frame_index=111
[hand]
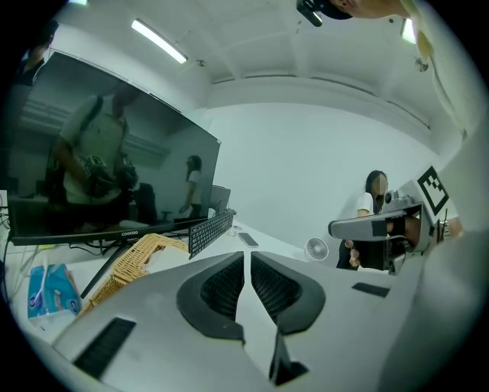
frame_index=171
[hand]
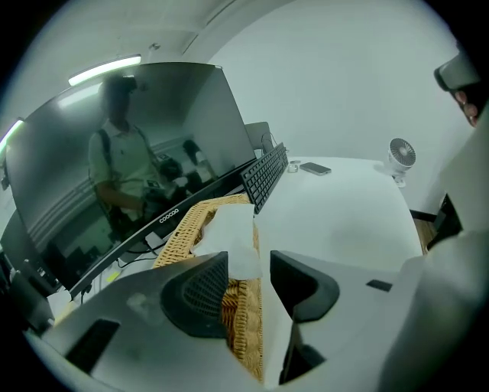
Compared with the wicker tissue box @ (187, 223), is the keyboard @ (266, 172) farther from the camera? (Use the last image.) yes
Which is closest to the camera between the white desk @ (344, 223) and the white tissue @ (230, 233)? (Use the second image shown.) white tissue
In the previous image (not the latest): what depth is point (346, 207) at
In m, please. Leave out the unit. 1.10
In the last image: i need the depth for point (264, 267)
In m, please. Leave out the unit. 0.19
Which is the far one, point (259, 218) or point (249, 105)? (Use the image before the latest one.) point (249, 105)
